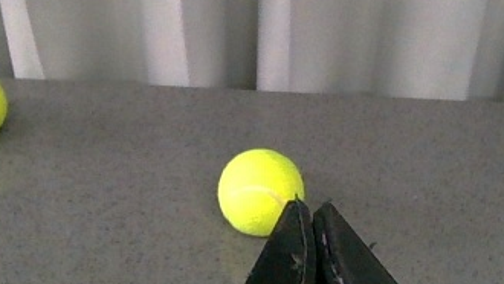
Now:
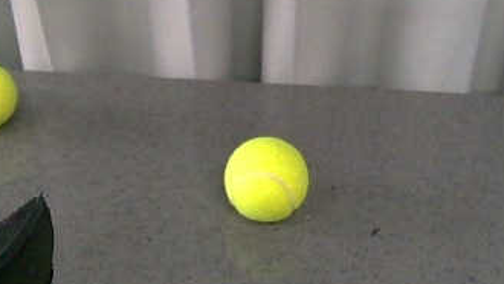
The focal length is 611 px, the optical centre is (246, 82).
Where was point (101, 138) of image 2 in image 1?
[93, 148]
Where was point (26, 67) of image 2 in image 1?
[17, 75]
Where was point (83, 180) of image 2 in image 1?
[74, 193]
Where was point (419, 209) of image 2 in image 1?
[417, 222]
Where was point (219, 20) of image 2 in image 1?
[213, 26]
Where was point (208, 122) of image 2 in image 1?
[202, 131]
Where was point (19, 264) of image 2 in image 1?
on the gripper
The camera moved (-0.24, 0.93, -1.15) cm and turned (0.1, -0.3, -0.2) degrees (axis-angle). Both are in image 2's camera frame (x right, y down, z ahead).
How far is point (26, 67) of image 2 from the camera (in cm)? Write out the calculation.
In image 1: (17, 75)
Lens distortion: small
Without the rotation = (17, 75) rotated by (-0.1, 0.3, 0.2) degrees = (21, 75)
Parallax in y = 75 − 67 = 8 px, too small to triangulate
Estimated depth ≈ 71.7 cm
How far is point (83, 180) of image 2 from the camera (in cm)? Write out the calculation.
In image 1: (74, 193)
Lens distortion: small
Without the rotation = (74, 193) rotated by (-0.1, 0.3, 0.2) degrees = (77, 193)
Parallax in y = 193 − 180 = 13 px
Pixels from centre = 193 − 82 = 111 px
Depth = (focal length × move down − pixels from centre × move ahead) / parallax = (611 × 0.93 − 111 × (-1.15)) / 13 = (568.23 − (-127.65)) / 13 = 695.88 / 13 = 53.5 cm
